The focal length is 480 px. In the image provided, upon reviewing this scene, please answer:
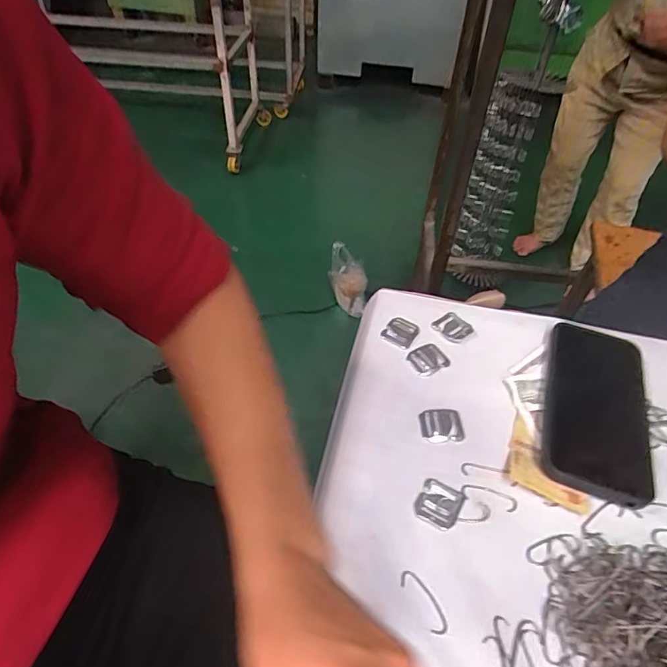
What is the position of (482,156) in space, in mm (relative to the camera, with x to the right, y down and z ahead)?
(474, -563, 1543)

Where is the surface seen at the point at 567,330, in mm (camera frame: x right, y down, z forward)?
(228, -3, 471)

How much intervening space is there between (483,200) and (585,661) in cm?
147.7

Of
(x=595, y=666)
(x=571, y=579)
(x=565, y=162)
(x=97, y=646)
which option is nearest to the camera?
(x=595, y=666)

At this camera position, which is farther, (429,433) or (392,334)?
(392,334)

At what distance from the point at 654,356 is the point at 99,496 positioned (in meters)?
0.493

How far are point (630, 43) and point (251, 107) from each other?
1.694m

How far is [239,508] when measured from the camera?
0.253m

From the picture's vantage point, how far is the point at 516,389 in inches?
16.82

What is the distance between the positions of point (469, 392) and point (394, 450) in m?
0.091

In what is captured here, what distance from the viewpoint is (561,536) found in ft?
1.131

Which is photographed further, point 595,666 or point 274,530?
point 595,666

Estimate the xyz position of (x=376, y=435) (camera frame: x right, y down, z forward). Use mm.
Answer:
(35, 83, 394)

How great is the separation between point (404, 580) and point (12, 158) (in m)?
0.317

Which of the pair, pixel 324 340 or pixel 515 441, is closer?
pixel 515 441

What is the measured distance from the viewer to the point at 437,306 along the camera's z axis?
495 mm

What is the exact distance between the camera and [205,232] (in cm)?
31.7

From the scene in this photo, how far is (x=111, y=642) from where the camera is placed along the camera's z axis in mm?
382

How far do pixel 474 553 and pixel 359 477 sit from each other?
0.095 metres

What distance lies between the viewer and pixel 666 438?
40.8cm

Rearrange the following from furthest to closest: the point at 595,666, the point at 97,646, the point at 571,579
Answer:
the point at 97,646 > the point at 571,579 > the point at 595,666

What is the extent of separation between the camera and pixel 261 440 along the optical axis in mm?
286

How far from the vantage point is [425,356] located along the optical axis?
449mm
